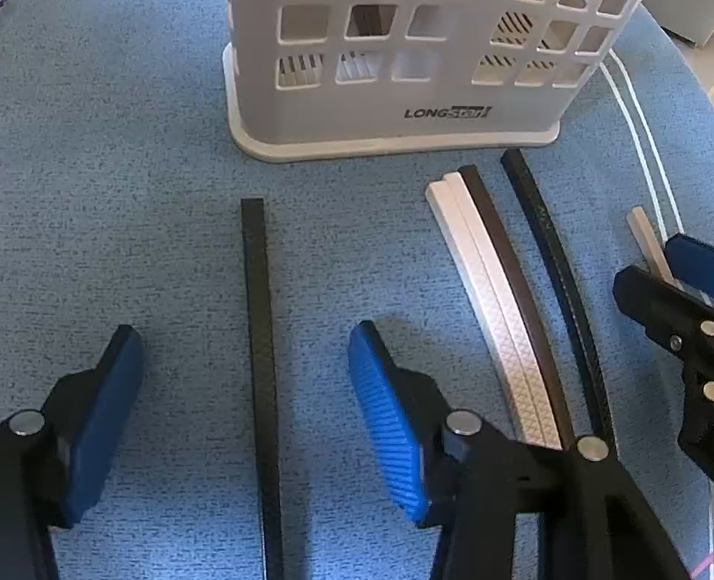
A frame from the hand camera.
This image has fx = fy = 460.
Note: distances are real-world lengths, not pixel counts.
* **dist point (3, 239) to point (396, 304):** 119 millimetres
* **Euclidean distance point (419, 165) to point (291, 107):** 51 millimetres
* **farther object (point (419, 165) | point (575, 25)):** Point (419, 165)
